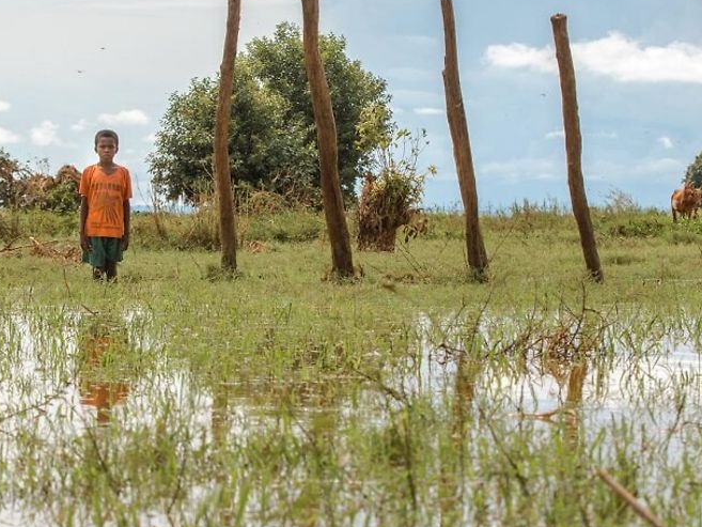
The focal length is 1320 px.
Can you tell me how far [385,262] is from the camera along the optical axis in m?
18.0

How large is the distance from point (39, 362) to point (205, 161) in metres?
34.4

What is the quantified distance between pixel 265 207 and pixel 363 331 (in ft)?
51.7

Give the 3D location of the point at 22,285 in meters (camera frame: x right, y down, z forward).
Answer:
(-3.47, 0.24, 13.90)

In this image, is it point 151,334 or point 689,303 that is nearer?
point 151,334

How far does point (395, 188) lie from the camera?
69.1 feet

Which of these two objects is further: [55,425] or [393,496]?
[55,425]

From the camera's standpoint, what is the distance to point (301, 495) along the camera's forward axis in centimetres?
433

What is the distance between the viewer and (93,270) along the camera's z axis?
1414cm

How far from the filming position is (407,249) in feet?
66.1

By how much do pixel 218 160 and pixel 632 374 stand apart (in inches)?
347

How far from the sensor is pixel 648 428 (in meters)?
5.89

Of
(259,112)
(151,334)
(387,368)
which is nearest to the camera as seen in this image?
(387,368)

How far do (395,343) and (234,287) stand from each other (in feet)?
16.1

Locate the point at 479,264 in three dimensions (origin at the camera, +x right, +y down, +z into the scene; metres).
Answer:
(1.42, 0.01, 14.66)

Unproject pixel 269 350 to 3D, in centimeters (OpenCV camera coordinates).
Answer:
(-51, 54, 820)

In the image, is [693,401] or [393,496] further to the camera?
[693,401]

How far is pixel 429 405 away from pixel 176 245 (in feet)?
51.8

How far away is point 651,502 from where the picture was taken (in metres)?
4.42

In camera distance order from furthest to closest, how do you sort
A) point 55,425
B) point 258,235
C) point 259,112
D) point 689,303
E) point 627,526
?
point 259,112 → point 258,235 → point 689,303 → point 55,425 → point 627,526

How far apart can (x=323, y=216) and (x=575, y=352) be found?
16916mm

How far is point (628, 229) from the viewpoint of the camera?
79.3ft

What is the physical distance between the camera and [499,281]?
14.2 metres
